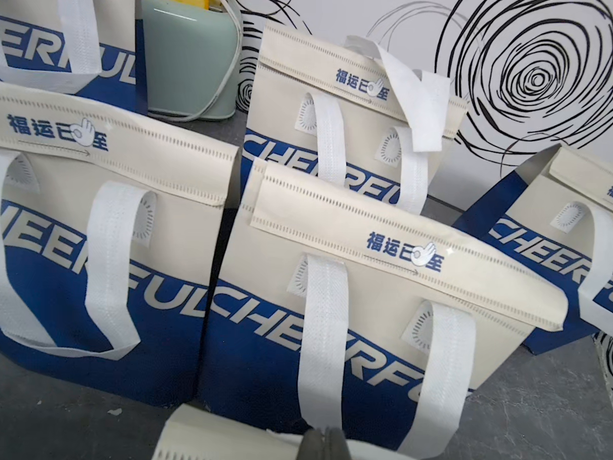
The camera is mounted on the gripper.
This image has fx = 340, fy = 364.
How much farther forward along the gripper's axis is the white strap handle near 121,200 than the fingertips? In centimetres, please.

The fingertips would come level with the white strap handle near 121,200 after a forward move of 11.4 centimeters.

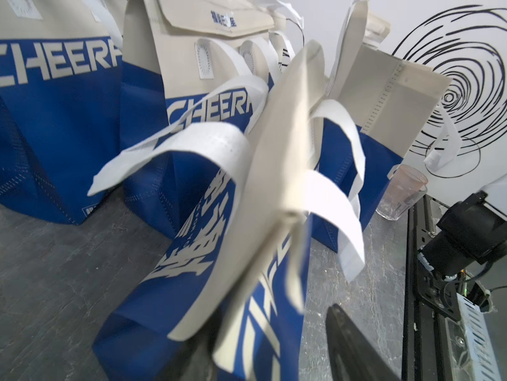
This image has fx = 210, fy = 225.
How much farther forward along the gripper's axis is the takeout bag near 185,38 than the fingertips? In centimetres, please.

The fingertips would come level with the takeout bag near 185,38 after a forward move of 17.2 centimeters.

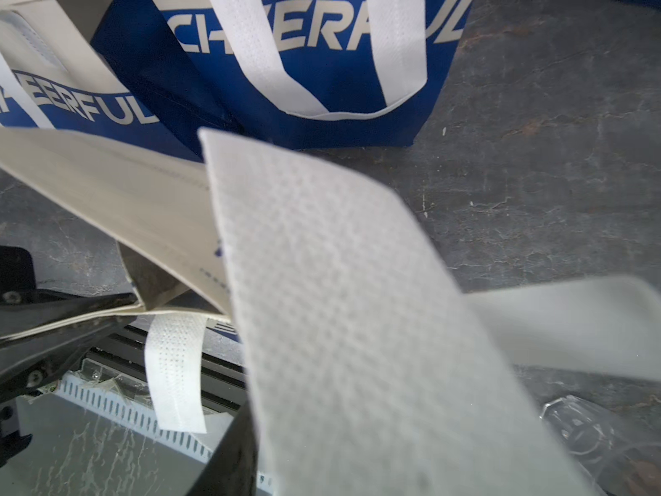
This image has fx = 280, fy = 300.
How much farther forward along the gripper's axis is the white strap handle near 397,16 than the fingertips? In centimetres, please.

The fingertips would come level with the white strap handle near 397,16 after a forward move of 10.9 centimeters.

